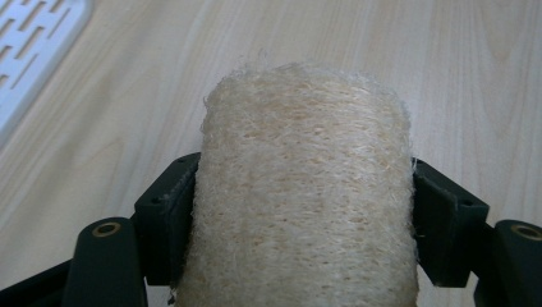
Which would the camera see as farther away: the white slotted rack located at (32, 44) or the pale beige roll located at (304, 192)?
the white slotted rack
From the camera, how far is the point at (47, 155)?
12.6 cm
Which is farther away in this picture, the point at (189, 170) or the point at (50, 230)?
the point at (50, 230)
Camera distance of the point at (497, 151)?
12.6 cm
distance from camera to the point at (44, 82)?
13.8 cm
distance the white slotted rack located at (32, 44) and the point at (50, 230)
10.0 cm
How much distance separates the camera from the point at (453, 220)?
6.7 cm
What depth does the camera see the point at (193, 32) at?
14.9 cm
